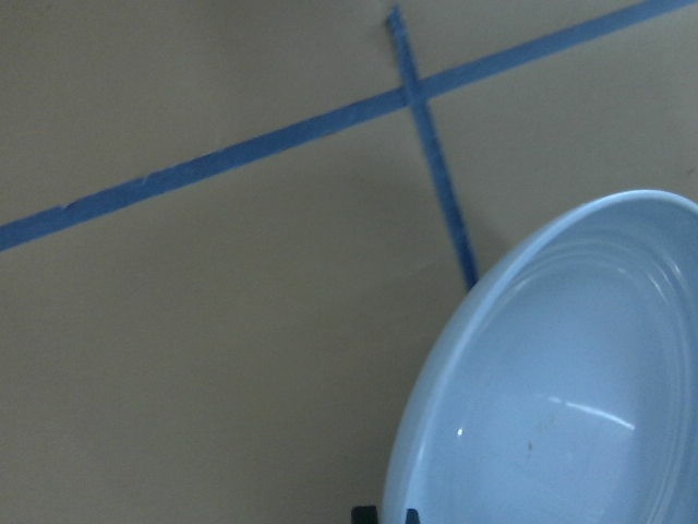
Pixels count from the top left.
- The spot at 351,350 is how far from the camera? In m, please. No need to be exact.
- Approx. 0.27 meters.
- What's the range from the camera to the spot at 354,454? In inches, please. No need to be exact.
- Approx. 11 inches.
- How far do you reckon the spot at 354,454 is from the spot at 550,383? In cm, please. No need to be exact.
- Approx. 12 centimeters.
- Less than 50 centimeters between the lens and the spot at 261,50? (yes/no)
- Yes.
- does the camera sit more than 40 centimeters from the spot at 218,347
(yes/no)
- No.
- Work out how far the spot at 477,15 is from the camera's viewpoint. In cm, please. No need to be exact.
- Approx. 29 centimeters.
